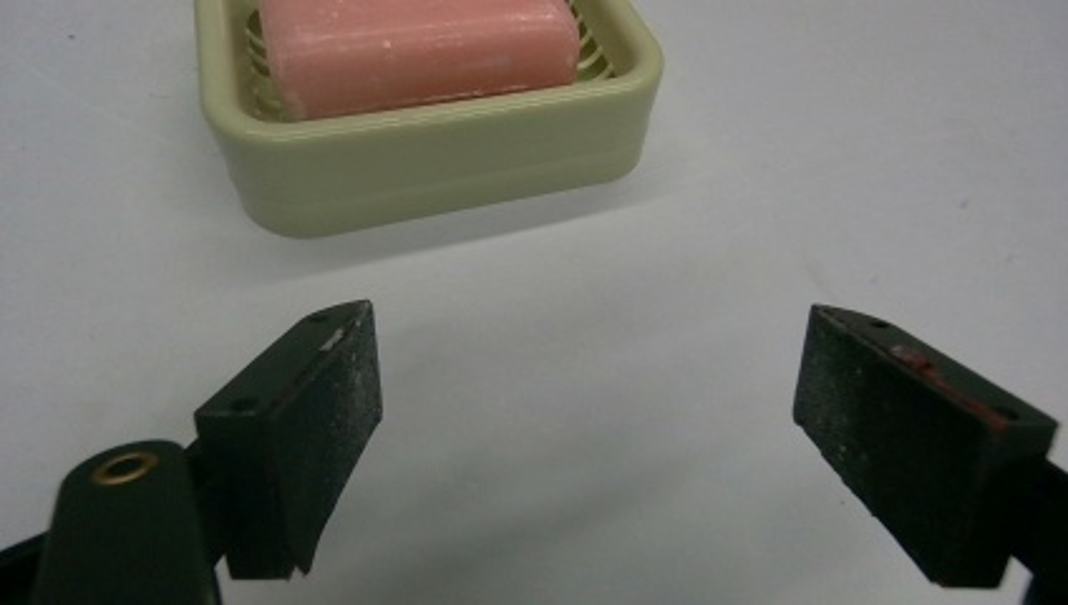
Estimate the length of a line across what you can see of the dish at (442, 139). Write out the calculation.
Actual size ≈ 11.4 cm
Edges: (207, 118), (648, 118)
Apparent size = 648 − 207 = 441 px
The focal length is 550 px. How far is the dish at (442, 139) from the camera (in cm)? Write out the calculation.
Depth = focal length × actual size / apparent size = 550 × 11.4 / 441 = 14.2 cm
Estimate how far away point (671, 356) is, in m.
0.144
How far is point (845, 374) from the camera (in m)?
0.083
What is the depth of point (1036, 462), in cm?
6.2
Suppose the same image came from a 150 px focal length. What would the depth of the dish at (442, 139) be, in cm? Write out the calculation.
Depth = focal length × actual size / apparent size = 150 × 11.4 / 441 = 3.9 cm
